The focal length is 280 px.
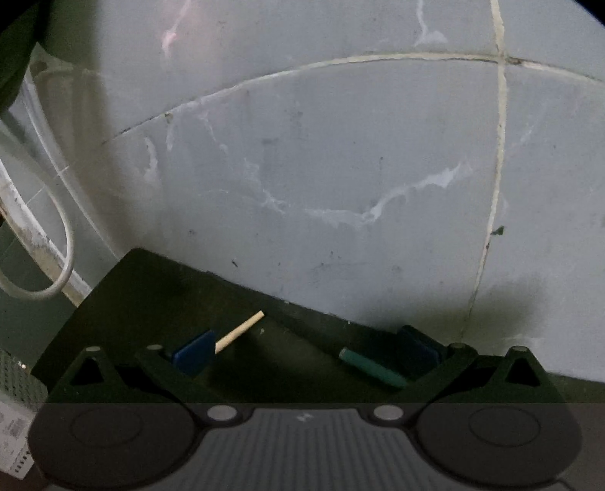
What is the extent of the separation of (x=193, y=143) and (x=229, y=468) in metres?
0.137

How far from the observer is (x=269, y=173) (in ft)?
0.389

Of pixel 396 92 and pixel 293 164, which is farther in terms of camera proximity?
pixel 293 164

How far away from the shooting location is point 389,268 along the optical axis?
4.72 inches

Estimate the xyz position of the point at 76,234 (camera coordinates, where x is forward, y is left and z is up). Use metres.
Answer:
(0.431, 0.447, 0.028)

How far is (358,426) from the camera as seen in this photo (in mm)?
49

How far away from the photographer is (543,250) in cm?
7.1

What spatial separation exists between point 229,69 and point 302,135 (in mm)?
39

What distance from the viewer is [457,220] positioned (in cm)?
8.6

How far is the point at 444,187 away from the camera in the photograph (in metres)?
0.081

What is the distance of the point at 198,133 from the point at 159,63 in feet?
0.139

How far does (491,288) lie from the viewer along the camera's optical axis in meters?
0.095

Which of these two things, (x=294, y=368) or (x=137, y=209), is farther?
(x=137, y=209)

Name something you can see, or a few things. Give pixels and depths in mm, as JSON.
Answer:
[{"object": "teal-tipped chopstick", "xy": [373, 369], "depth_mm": 136}, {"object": "wooden chopstick", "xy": [236, 332], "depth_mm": 177}]

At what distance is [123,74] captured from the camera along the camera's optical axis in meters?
0.116

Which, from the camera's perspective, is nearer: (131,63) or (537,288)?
(537,288)

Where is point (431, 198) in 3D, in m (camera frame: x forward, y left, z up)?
(0.086, -0.042, 0.016)

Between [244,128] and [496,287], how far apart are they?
0.391 ft
